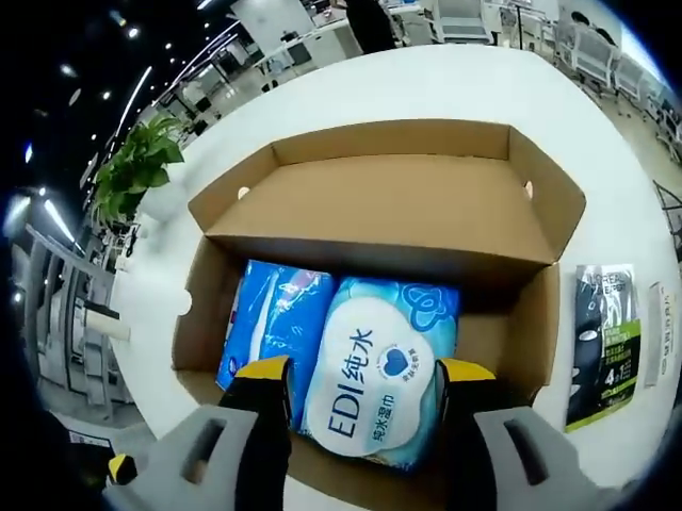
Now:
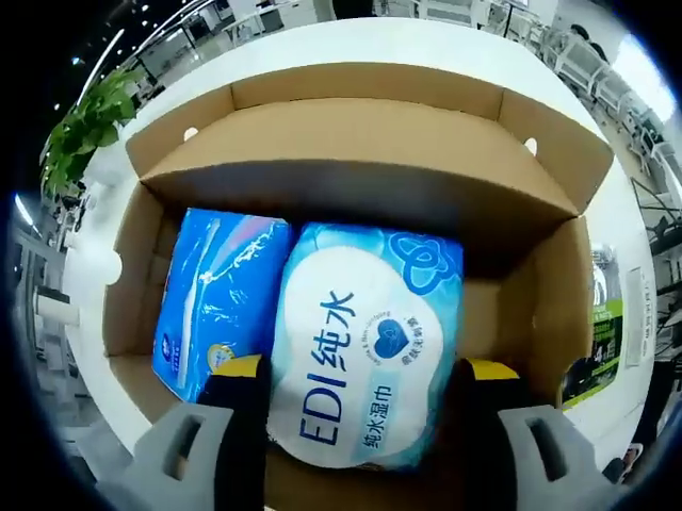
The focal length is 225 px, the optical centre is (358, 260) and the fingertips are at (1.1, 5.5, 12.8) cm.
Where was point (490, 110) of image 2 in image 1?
[499, 150]
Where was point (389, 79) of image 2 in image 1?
[409, 135]
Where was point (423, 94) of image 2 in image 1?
[439, 145]
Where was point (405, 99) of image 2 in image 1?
[424, 152]
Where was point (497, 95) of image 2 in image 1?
[503, 134]
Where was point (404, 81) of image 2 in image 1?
[423, 135]
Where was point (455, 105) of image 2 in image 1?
[467, 152]
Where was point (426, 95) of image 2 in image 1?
[442, 146]
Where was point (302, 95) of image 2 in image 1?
[336, 154]
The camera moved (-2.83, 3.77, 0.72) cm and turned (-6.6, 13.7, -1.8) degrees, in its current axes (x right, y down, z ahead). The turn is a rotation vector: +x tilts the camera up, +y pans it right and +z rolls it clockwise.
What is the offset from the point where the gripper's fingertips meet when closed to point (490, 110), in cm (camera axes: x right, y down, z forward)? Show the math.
Same point in image 1: (499, 150)
Lens distortion: too large to triangulate
Depth ≈ 16.4 cm
Right of the camera ≈ 13.7 cm
Down from the camera ≈ -15.7 cm
From the fingertips = (right, down, depth) − fingertips = (13.7, -15.7, 16.4) − (1.1, 5.5, 12.8) = (12.6, -21.2, 3.6) cm
Is that point where the fingertips would close? no
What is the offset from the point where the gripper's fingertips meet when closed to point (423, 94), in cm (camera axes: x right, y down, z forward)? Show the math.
Same point in image 1: (439, 145)
Lens distortion: too large to triangulate
Depth ≈ 17.8 cm
Right of the camera ≈ 6.7 cm
Down from the camera ≈ -17.2 cm
From the fingertips = (right, down, depth) − fingertips = (6.7, -17.2, 17.8) − (1.1, 5.5, 12.8) = (5.6, -22.7, 5.0) cm
Is that point where the fingertips would close? no
